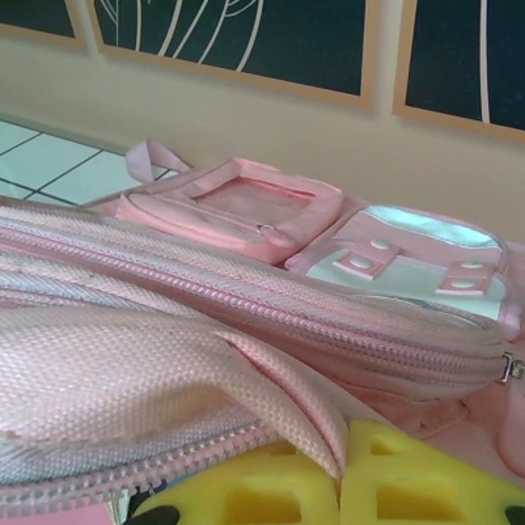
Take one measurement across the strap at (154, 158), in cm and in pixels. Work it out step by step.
Physical span ≈ 5.4 cm
Edge pixels: (127, 167), (173, 152)
Span in the image = √((173 − 127)² + (167 − 152)²) = 48 px
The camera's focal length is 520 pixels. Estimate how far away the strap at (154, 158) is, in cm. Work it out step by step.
Depth = focal length × physical span ÷ span in the image = 520 × 5.4 ÷ 48 = 58.5 cm
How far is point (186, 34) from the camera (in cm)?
51.4
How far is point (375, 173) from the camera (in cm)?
51.5
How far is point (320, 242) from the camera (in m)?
0.348
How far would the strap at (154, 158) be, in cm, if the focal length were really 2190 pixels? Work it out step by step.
Depth = focal length × physical span ÷ span in the image = 2190 × 5.4 ÷ 48 = 246.4 cm
